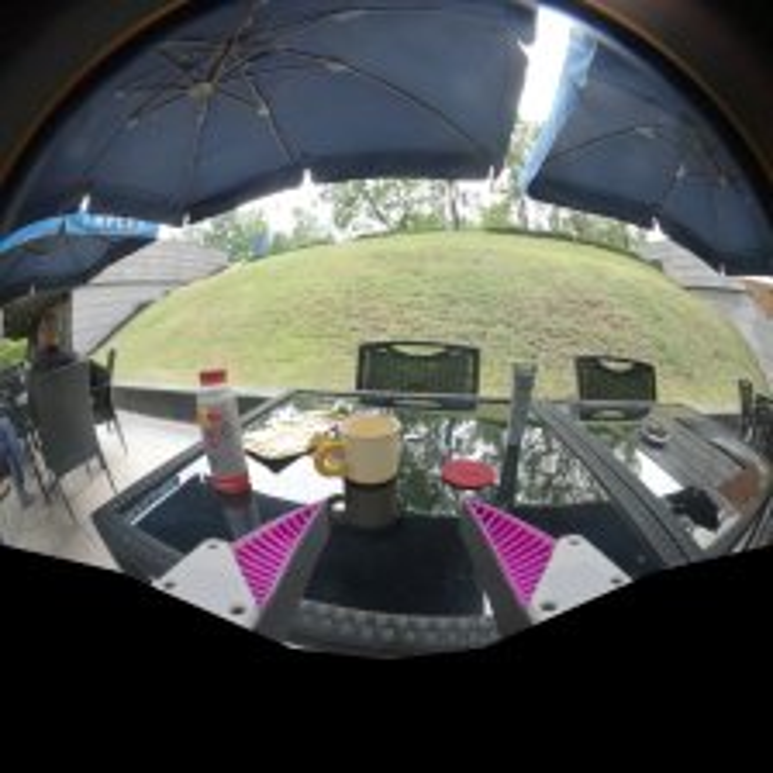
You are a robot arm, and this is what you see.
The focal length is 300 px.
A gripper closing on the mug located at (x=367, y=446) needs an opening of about 4 inches.
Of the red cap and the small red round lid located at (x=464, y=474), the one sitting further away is the small red round lid.
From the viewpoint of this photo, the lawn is 152 inches away.
